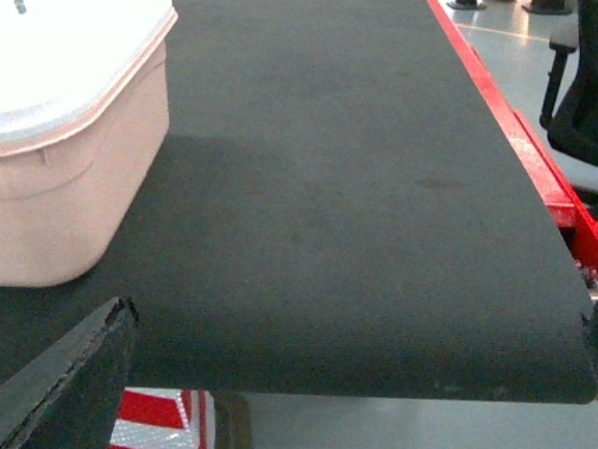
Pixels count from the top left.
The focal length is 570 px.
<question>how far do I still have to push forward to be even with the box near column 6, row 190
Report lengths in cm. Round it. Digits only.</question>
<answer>23</answer>
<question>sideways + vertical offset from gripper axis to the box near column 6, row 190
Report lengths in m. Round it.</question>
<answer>0.20 to the left, 0.11 down</answer>
